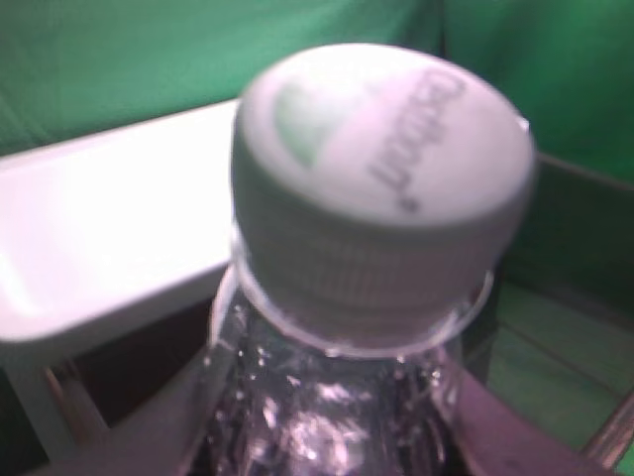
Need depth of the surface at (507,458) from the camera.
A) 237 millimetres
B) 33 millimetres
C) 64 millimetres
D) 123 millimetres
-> C
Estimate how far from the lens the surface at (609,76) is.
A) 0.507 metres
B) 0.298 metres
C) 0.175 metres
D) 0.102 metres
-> A
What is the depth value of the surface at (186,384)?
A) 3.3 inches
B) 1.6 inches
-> A
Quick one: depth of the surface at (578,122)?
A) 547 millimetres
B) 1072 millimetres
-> A
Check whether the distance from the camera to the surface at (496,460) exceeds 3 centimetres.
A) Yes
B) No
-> A
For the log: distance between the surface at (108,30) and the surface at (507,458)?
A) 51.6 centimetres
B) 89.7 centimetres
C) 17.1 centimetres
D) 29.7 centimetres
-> A
